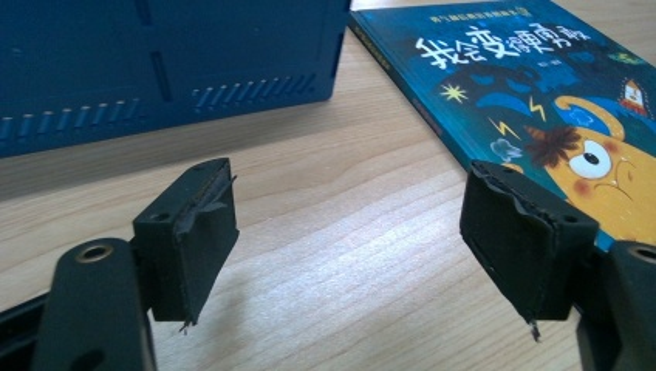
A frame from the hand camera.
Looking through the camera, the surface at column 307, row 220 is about 14.4 centimetres away.
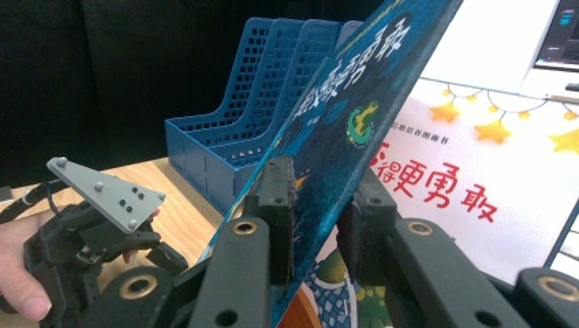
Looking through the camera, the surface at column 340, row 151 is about 10.2 centimetres away.
